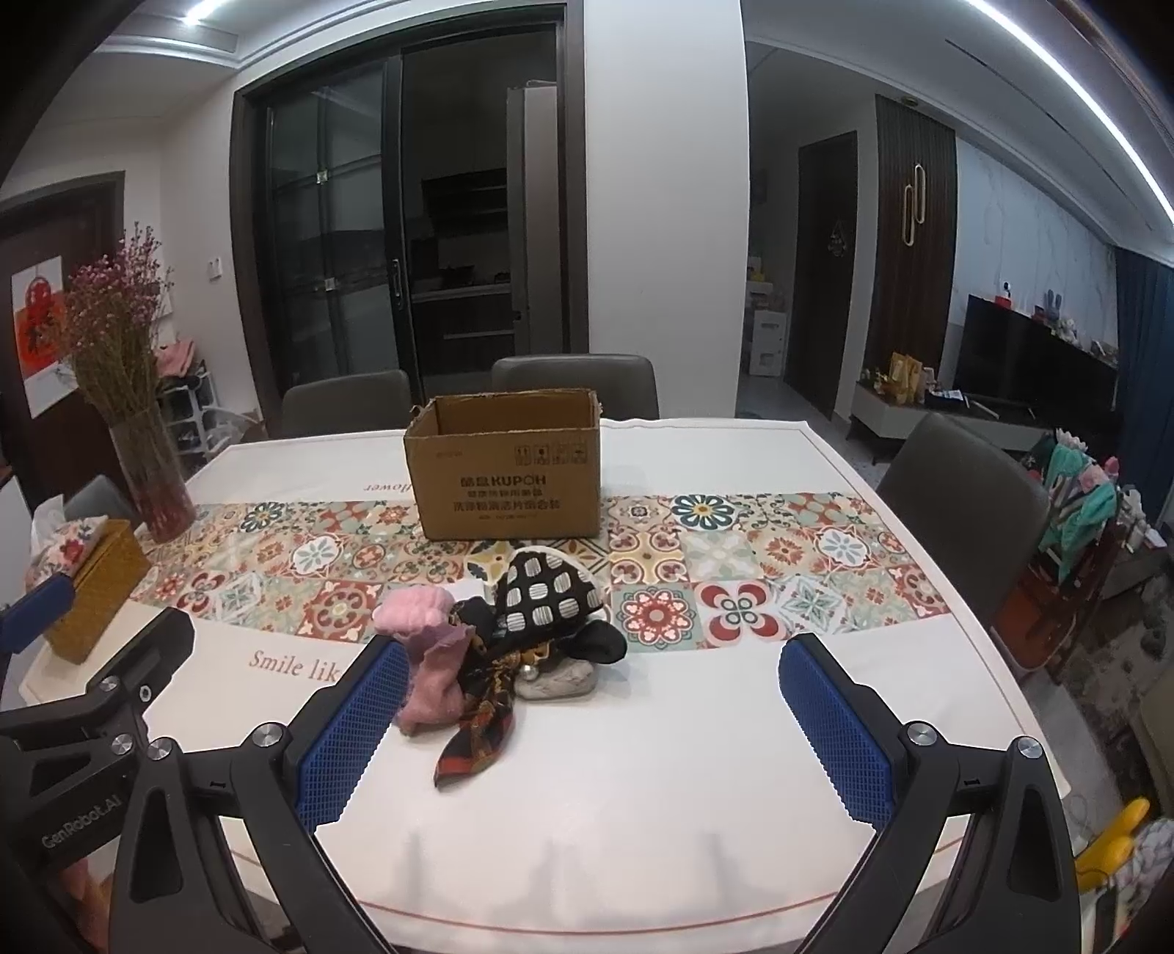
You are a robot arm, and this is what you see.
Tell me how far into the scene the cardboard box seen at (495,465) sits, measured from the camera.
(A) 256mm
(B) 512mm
B
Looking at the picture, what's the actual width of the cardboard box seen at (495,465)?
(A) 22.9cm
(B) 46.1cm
A
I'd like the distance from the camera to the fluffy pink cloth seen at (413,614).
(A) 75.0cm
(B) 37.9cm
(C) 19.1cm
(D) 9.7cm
B
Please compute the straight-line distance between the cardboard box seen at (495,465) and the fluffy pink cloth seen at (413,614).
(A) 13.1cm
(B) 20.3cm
B
